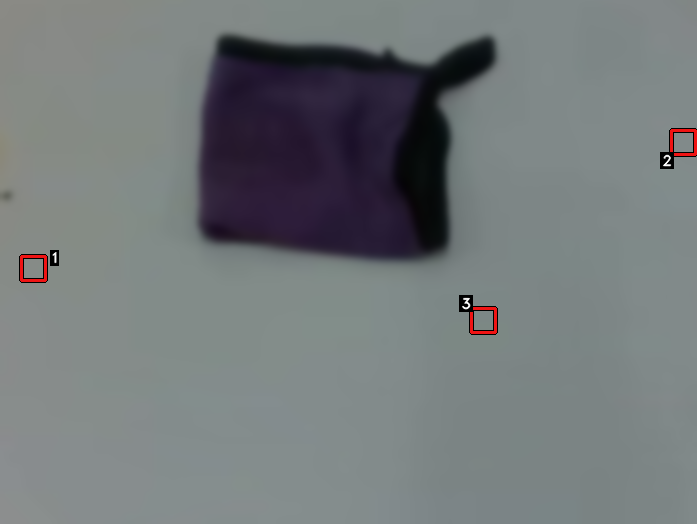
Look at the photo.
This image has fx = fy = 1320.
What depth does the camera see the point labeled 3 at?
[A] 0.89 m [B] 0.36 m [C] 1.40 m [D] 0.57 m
[D] 0.57 m
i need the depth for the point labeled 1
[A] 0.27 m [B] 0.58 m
[B] 0.58 m
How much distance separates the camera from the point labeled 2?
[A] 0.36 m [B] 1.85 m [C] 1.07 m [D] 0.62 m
[D] 0.62 m
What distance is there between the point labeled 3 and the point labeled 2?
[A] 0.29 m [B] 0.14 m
[B] 0.14 m
